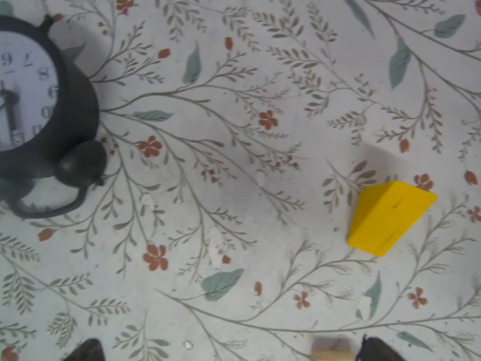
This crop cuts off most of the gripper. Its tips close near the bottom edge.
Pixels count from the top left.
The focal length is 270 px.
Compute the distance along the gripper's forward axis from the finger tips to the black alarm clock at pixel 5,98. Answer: 117 mm
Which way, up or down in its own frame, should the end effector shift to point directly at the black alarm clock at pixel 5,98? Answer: up
